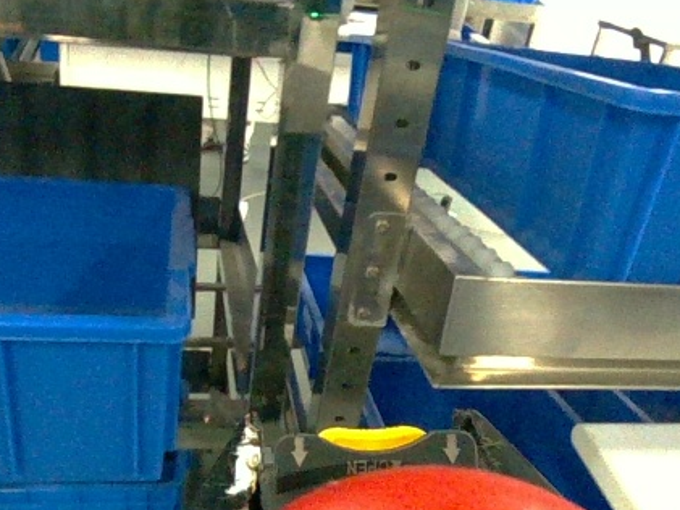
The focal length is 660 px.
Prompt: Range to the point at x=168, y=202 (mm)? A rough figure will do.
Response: Around 732 mm.

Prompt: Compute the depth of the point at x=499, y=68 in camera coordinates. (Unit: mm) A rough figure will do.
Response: Around 701 mm.

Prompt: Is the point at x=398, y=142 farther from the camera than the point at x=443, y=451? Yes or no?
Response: Yes.

